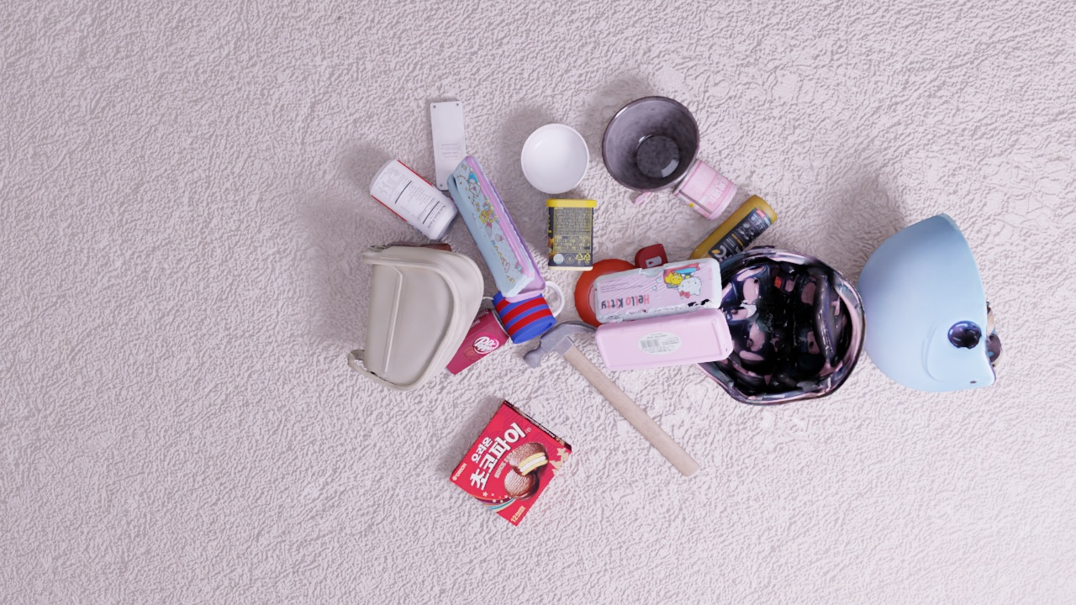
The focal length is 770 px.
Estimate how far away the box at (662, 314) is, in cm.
112.6
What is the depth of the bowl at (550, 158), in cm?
118.4
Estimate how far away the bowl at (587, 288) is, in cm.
121.0
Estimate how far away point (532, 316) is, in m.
1.16
